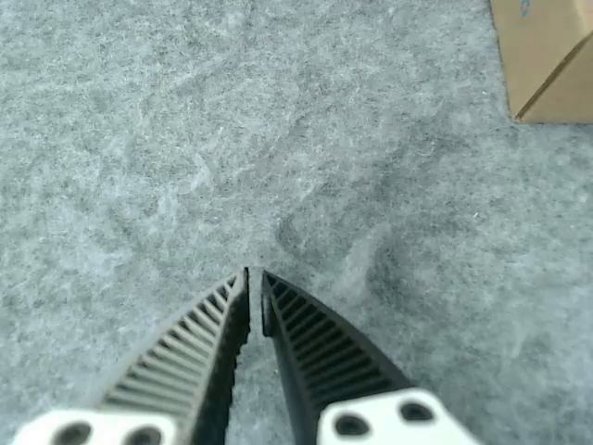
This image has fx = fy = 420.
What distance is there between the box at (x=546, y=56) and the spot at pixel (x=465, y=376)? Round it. Approximately 11 cm.
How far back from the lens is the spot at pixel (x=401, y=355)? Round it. Approximately 14 cm.
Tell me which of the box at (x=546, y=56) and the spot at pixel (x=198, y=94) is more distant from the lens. The spot at pixel (x=198, y=94).
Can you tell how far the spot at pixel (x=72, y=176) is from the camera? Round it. Approximately 17 cm.
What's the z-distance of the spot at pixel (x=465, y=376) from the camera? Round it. Approximately 14 cm.
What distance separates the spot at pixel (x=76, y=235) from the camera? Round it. Approximately 16 cm.
